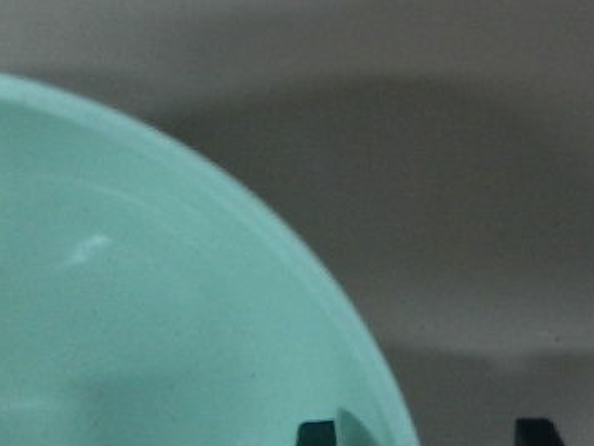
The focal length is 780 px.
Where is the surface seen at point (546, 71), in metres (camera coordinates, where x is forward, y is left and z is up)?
(0.163, -0.054, 0.033)

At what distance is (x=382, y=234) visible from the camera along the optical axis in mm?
173

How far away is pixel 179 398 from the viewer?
170mm

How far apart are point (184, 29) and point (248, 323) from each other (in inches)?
2.51

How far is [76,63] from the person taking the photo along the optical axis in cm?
17.0

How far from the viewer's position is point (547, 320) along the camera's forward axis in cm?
17.4

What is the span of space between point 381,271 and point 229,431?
47 mm

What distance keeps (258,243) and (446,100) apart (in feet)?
0.17

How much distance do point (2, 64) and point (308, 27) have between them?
0.217 ft

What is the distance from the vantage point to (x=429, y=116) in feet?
0.55

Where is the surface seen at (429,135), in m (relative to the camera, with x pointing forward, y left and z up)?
(0.168, -0.029, 0.019)

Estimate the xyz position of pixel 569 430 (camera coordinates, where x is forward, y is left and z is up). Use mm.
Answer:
(179, -63, -48)

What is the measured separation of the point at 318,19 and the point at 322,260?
5.3 centimetres

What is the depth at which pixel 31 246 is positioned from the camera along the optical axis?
161mm

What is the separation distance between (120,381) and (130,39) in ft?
0.24

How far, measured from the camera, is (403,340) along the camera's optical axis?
0.18 metres

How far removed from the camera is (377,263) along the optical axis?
0.17 meters

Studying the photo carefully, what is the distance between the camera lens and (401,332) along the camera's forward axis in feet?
0.58
